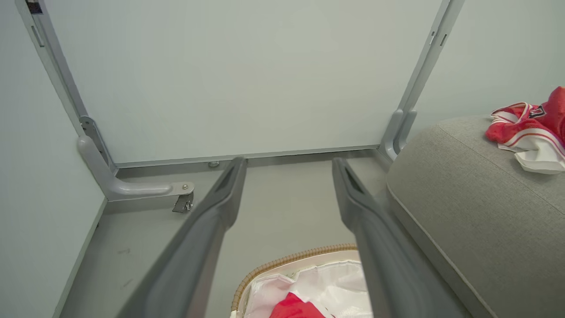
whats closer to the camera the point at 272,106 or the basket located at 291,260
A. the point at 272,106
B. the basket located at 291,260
B. the basket located at 291,260
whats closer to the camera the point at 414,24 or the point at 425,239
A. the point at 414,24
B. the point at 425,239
B. the point at 425,239
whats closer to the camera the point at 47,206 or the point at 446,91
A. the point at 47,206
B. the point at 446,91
A. the point at 47,206
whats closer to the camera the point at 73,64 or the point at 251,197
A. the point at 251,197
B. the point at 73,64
B. the point at 73,64
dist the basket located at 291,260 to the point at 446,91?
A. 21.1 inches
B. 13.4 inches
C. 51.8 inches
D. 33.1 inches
D. 33.1 inches
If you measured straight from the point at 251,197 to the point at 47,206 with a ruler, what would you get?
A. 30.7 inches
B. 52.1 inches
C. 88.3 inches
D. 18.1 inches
D. 18.1 inches
